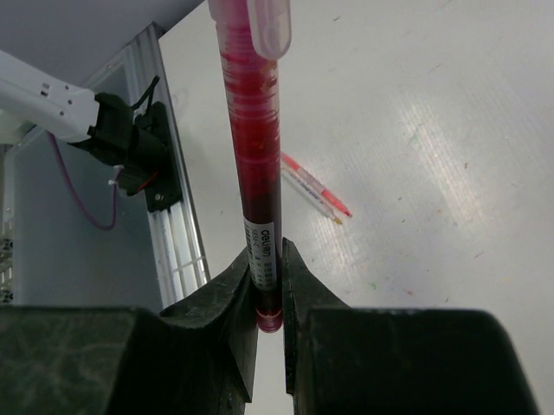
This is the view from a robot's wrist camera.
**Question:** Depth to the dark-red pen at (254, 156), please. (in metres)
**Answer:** 0.08 metres

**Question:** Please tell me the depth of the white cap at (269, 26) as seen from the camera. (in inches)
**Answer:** 2 inches

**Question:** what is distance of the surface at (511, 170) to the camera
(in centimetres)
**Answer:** 34 centimetres

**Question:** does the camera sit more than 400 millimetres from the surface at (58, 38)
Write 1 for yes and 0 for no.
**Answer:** 1

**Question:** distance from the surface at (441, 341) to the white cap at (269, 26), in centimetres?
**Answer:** 5 centimetres

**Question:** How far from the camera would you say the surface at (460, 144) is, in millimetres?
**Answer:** 368 millimetres

